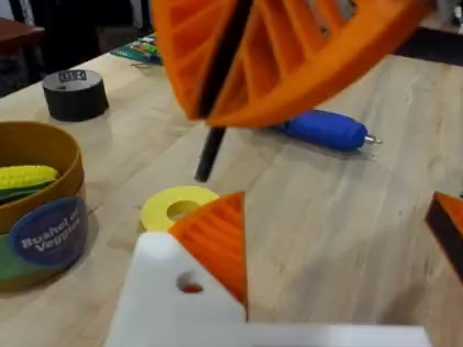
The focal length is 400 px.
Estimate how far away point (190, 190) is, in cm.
44.1
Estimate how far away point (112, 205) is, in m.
0.439
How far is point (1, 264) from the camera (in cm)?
31.1
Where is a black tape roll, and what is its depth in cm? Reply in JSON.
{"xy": [74, 87], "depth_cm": 58.1}
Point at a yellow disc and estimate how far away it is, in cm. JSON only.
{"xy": [172, 202], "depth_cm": 42.5}
